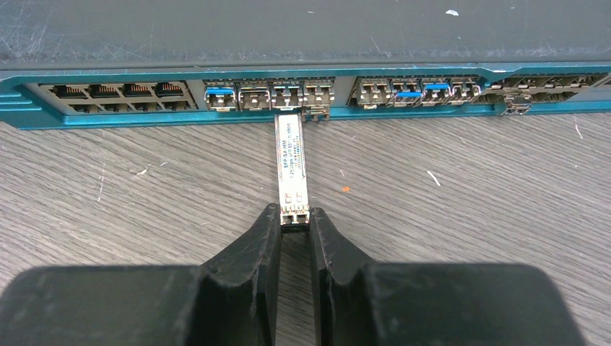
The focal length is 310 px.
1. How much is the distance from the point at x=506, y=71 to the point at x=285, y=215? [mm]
About 117 millimeters
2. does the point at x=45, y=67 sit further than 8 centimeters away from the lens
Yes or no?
Yes
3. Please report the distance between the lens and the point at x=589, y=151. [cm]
About 18 centimeters
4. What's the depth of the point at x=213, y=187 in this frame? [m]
About 0.15 meters
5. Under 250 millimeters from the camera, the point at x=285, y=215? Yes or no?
Yes
